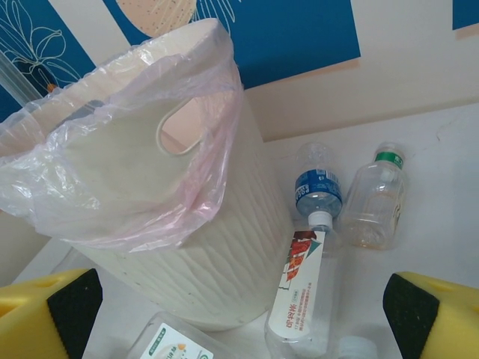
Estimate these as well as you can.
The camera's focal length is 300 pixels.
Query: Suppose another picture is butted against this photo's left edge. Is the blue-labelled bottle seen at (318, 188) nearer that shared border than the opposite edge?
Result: No.
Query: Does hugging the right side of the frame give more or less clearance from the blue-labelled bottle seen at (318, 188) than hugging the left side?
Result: Less.
